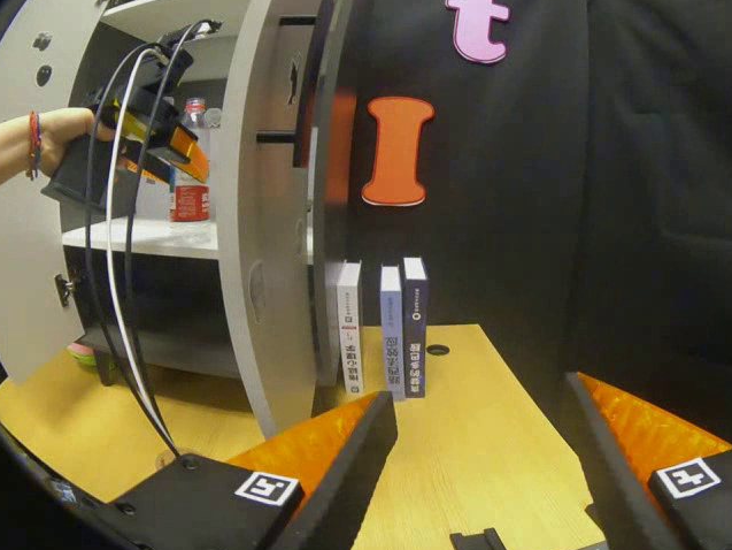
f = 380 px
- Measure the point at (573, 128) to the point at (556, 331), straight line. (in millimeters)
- The real-world distance between the point at (573, 128) and the point at (556, 331) is approximately 722 millimeters.
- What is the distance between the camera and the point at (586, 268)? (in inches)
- The point at (586, 268) sits 36.5 inches from the camera.
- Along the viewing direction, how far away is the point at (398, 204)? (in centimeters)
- The distance between the lens and the point at (398, 204) is 92.7 centimeters.
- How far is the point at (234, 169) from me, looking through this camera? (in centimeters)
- Looking through the camera, the point at (234, 169) is about 20.9 centimeters away.
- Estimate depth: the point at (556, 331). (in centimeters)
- Relative to the camera, the point at (556, 331) sits at a depth of 104.0 centimeters.
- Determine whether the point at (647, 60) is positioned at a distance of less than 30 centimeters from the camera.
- no
